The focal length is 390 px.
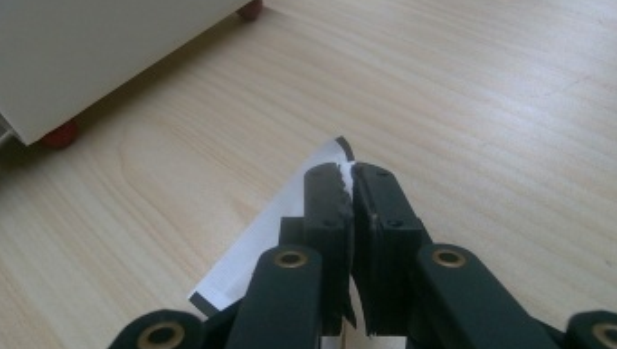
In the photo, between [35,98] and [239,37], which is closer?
[35,98]

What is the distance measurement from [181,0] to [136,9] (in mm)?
23

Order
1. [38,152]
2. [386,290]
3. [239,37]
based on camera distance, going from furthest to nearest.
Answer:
[239,37] > [38,152] > [386,290]

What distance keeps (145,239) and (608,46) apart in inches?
9.63

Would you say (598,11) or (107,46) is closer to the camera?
(107,46)

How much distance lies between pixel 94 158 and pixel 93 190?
0.017m

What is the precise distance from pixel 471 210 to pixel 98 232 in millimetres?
137

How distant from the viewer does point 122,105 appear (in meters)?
0.186

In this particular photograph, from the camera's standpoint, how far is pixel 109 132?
0.175 meters

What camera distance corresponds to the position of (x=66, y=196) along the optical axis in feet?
0.506

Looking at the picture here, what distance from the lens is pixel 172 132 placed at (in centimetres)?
17.4

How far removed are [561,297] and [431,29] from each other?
153 mm

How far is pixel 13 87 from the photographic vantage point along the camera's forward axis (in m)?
0.132

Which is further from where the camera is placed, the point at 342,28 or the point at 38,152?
the point at 342,28

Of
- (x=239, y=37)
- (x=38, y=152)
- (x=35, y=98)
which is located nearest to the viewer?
(x=35, y=98)

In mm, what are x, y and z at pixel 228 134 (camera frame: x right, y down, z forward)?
(-35, -17, 173)

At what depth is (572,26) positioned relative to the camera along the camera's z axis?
21.7 centimetres

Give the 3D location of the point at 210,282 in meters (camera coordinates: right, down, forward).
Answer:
(-0.030, 0.033, 0.120)

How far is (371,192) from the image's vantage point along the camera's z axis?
8.9 cm

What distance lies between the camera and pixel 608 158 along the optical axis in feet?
0.522

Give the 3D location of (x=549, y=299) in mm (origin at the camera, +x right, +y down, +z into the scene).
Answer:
(76, 40, 124)

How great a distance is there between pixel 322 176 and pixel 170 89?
0.407 ft

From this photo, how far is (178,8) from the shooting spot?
17.1 cm
